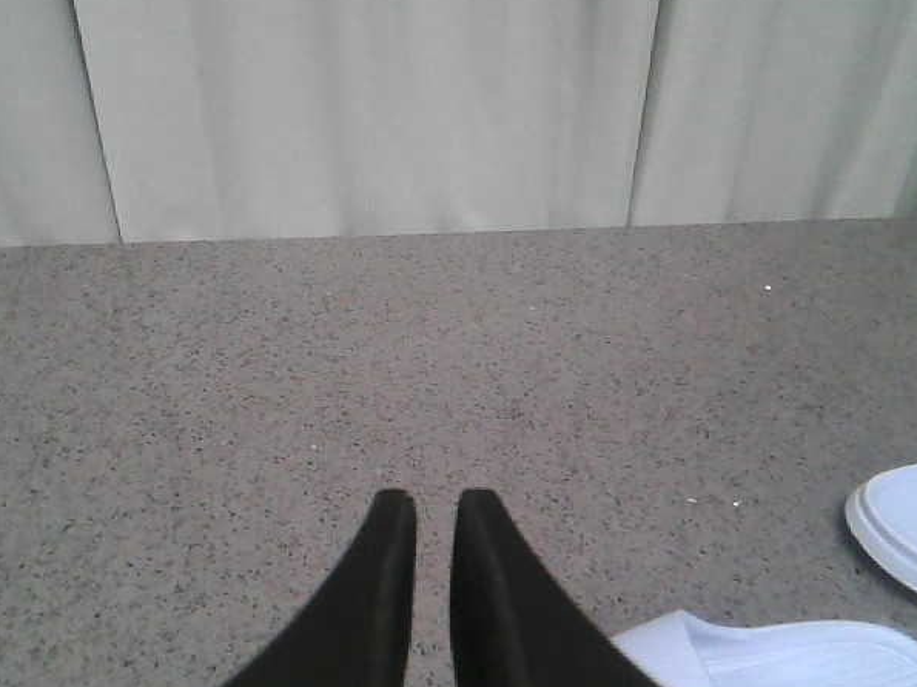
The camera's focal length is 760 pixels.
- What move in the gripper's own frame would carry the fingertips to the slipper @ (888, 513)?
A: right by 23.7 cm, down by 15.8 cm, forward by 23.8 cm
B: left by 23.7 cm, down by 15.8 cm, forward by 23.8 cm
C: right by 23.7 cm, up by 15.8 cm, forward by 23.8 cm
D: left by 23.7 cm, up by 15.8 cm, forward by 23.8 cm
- A
